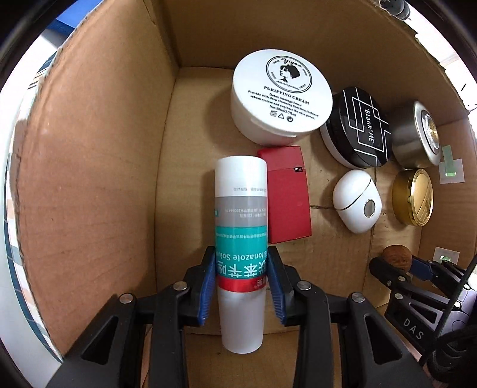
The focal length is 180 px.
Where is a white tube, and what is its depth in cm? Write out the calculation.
Position in the image: (241, 177)
Opposite edges: (216, 255), (266, 254)
Size in pixels = √((266 - 216)² + (255 - 254)²) = 50 px
Actual size ≈ 3.0 cm
Depth = focal length · actual size / size in pixels = 180 · 3.0 / 50 = 10.8 cm
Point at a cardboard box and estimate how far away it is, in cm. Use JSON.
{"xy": [126, 131], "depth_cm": 7.6}
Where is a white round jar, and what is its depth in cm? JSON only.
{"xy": [280, 98], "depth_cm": 9.7}
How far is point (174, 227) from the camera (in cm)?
12.8
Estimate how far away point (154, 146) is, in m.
0.12
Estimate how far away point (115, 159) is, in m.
0.07
